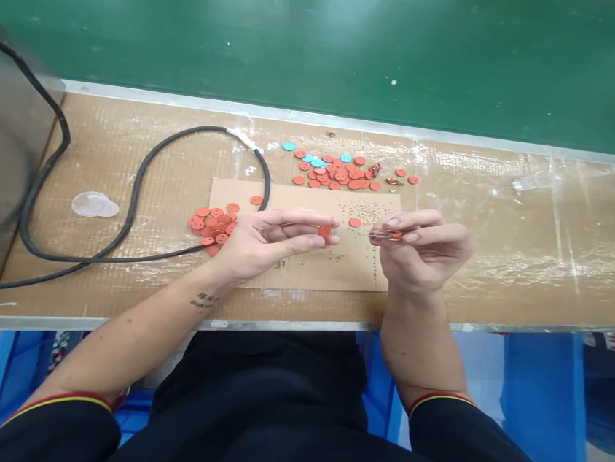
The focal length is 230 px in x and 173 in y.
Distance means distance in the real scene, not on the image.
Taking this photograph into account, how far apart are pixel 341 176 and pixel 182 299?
301mm

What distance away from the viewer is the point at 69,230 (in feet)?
0.789

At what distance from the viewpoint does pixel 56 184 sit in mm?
241

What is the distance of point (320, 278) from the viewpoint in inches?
12.79

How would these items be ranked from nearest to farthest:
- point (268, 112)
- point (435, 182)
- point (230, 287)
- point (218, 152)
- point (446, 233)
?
point (446, 233), point (230, 287), point (218, 152), point (268, 112), point (435, 182)

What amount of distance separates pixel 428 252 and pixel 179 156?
337 millimetres

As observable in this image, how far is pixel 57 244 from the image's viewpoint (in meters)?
0.235

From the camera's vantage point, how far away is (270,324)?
302mm

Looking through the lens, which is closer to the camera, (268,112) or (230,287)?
(230,287)

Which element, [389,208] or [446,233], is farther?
[389,208]

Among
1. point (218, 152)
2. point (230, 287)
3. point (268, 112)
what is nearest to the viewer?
point (230, 287)

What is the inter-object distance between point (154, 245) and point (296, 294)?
20.7cm

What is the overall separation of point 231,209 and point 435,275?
0.244 metres

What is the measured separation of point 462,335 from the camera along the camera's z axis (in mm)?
624

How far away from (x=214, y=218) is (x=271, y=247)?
0.142m

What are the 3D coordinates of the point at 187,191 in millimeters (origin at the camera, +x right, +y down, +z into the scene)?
(-165, -72, 290)

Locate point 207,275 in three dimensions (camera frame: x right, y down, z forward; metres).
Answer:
(-0.095, 0.055, 0.204)

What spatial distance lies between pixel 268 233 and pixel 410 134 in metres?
0.359

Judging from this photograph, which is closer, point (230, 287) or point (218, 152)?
point (230, 287)

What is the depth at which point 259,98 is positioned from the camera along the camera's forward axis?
0.348 m

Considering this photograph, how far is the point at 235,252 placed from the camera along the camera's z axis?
19.6 centimetres

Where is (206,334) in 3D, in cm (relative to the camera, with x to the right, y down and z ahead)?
(-17.5, 23.7, 37.5)

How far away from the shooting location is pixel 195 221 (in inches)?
11.09
